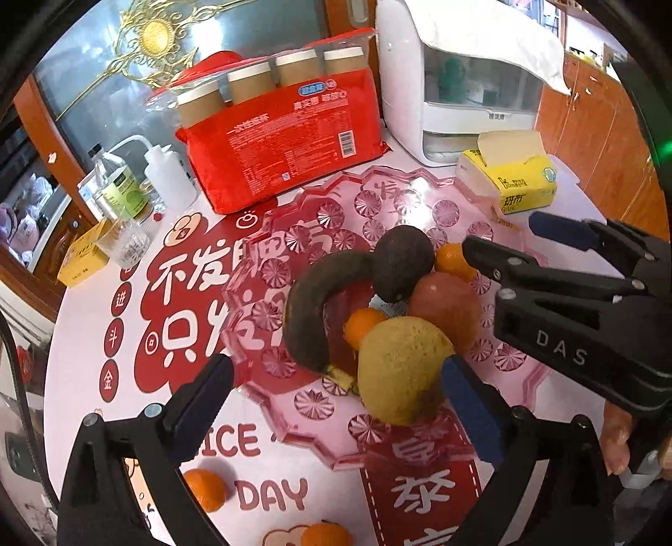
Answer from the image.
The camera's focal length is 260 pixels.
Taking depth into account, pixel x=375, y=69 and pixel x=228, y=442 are 21.1in apart.
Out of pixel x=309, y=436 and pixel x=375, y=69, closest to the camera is pixel x=309, y=436.
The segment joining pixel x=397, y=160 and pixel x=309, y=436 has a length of 15.1in.
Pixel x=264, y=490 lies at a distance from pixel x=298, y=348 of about 5.4in.
